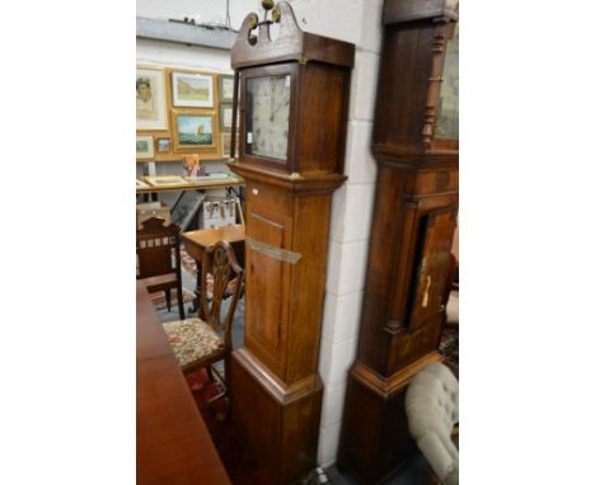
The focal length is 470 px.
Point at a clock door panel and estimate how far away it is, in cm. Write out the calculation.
Pixel: (267, 283)
Endpoints: (263, 207), (271, 368)
Size in pixels = sqrt((271 - 263)^2 + (368 - 207)^2) = 161 px
Real size: about 69.3 cm
Distance from the camera = focal length * real size / size in pixels = 470 * 69.3 / 161 = 202.3 cm
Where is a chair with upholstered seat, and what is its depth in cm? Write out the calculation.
Pixel: (214, 315)
Endpoints: (211, 400), (228, 243)
Size in pixels = sqrt((228 - 211)^2 + (400 - 243)^2) = 158 px
Real size: about 87.4 cm
Distance from the camera = focal length * real size / size in pixels = 470 * 87.4 / 158 = 260.0 cm
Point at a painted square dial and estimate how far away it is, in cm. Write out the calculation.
Pixel: (267, 116)
Endpoints: (267, 158), (268, 76)
Size in pixels = sqrt((268 - 267)^2 + (158 - 76)^2) = 82 px
Real size: about 31.9 cm
Distance from the camera = focal length * real size / size in pixels = 470 * 31.9 / 82 = 182.8 cm
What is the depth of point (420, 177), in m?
1.740
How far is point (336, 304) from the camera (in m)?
1.955
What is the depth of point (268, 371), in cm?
209.7
